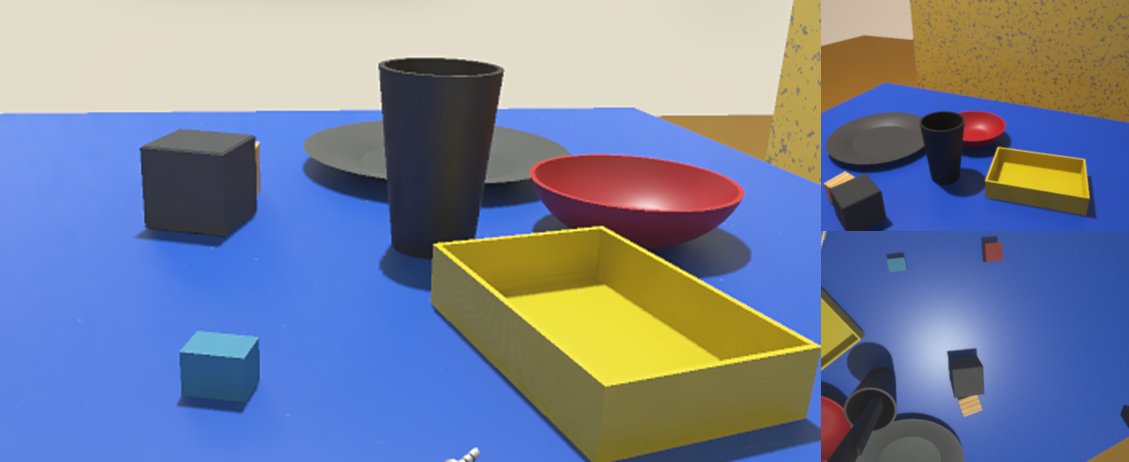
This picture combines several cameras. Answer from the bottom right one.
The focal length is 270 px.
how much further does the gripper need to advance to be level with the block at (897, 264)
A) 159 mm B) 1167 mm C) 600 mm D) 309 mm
D) 309 mm
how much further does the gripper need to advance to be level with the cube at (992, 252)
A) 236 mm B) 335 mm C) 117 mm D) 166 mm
B) 335 mm
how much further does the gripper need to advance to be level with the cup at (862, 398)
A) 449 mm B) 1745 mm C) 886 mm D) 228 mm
D) 228 mm
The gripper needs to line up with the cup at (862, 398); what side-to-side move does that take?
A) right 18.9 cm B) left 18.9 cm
B) left 18.9 cm
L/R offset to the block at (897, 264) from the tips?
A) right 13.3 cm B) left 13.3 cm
B) left 13.3 cm
